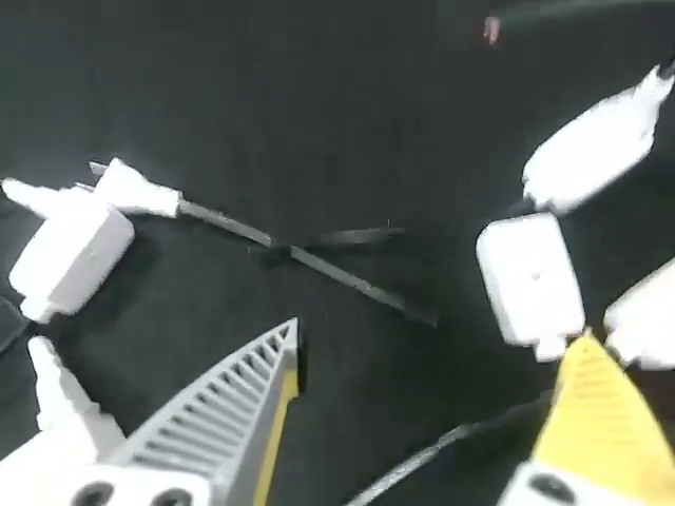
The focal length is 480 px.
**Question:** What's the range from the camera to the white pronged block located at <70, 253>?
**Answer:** 20.8 centimeters, roughly.

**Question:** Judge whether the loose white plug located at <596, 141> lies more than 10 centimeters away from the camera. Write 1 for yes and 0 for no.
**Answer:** 1

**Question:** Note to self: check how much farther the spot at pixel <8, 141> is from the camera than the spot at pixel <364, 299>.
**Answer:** Looks like 4.2 centimeters.

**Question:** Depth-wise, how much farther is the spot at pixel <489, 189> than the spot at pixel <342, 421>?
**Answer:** It's 3.3 centimeters deeper.

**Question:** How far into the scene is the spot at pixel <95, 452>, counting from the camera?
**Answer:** 17.9 centimeters from the camera.

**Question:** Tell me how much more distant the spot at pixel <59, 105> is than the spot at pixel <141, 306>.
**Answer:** About 4.3 centimeters.

